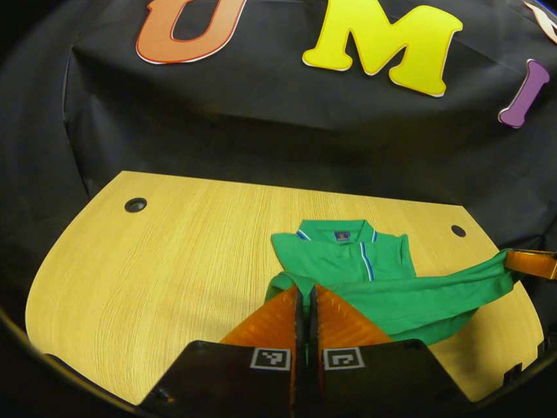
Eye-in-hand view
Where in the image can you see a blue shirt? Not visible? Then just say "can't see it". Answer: can't see it
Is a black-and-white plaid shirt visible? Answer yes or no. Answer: no
